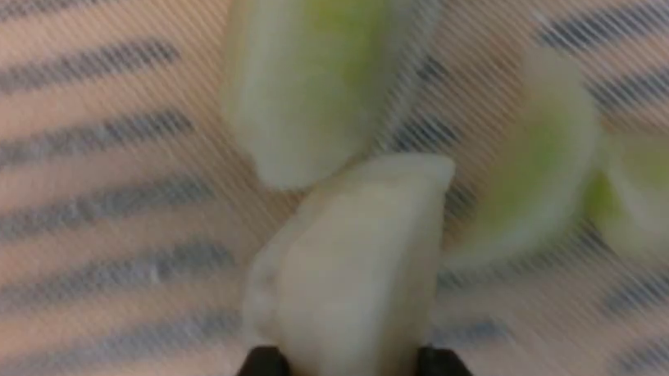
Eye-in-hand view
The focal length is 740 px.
Query: In this picture, how far from the camera is the spot at (216, 32)?
Result: 0.144 meters from the camera.
Query: In this picture, how far from the camera is the spot at (158, 161)?
Result: 0.144 meters from the camera.
Query: In this picture, how far from the camera is the spot at (85, 22)?
Result: 0.144 meters from the camera.
Query: In this picture, how far from the camera is the spot at (287, 202)?
Result: 0.144 meters from the camera.
Query: In this picture, how far from the camera is the spot at (150, 251)?
Result: 0.144 meters from the camera.
Query: In this picture, how far from the camera is the spot at (192, 232)?
Result: 0.144 meters from the camera.
Query: Depth reading at the spot at (178, 287)?
Result: The spot at (178, 287) sits about 0.144 meters away.
